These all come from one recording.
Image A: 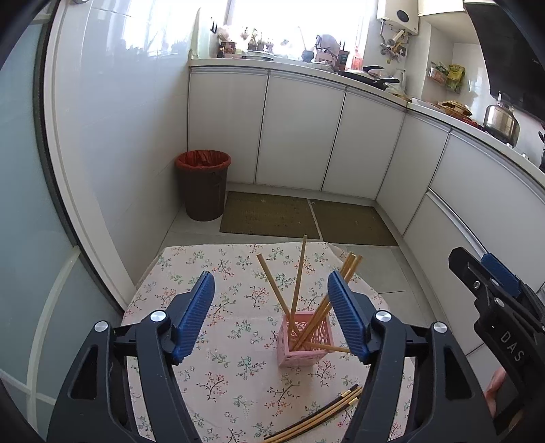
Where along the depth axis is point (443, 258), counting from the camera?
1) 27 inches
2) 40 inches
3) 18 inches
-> 1
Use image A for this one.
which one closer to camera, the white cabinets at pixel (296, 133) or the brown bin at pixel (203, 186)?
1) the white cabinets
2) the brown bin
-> 2
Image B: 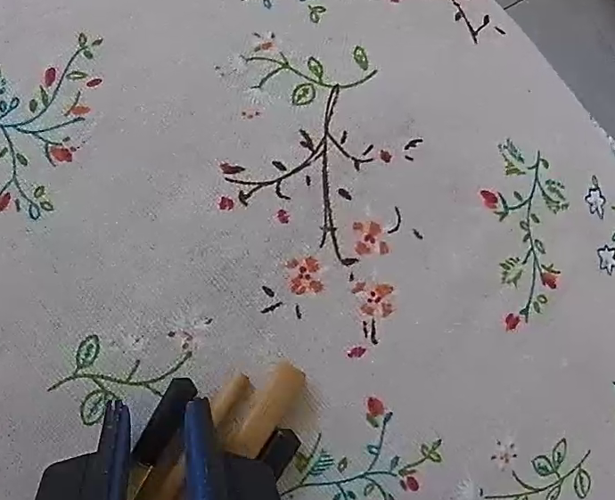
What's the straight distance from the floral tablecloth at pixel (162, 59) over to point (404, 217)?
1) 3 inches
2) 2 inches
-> 1
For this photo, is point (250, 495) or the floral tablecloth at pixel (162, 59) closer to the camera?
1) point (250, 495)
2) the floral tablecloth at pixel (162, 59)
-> 1
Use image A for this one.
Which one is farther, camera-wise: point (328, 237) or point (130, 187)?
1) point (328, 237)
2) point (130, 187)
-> 1
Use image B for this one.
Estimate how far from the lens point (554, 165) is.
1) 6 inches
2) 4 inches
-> 1
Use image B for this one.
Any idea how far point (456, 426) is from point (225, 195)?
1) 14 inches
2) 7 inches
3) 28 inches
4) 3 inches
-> 4
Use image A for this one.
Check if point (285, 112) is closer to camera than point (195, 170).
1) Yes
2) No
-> 2
